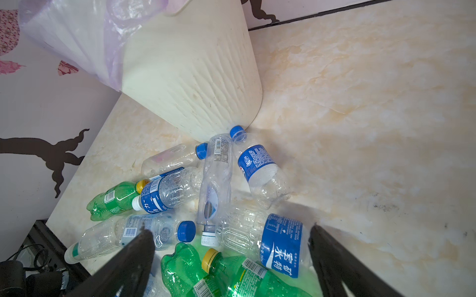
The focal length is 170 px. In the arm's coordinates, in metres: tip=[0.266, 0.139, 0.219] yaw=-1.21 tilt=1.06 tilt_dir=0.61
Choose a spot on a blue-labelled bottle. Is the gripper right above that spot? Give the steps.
Blue-labelled bottle: at (278, 241)
Spot straight below the gripper: (275, 241)
Offset right in the image: about 0.003 m
Offset up in the image: about 0.000 m
Image right, in the arm's axes = (cos(yaw), sin(yaw)) = (cos(-1.21), sin(-1.21)) = (0.353, -0.936)
Image up, in the arm's axes = (-sin(yaw), cos(yaw)) = (0.936, 0.353)
Move = offset right * image right + offset up * image up = 0.003 * (0.353, -0.936) + 0.000 * (0.936, 0.353) = (0.001, -0.003) m
Goal = tip + move = (0.266, 0.139) + (0.001, -0.003) = (0.267, 0.136) m
Distance to move = sqrt(0.001^2 + (-0.003)^2) = 0.003 m
Lined up (within 0.02 m)? 0.003 < 0.02, so yes
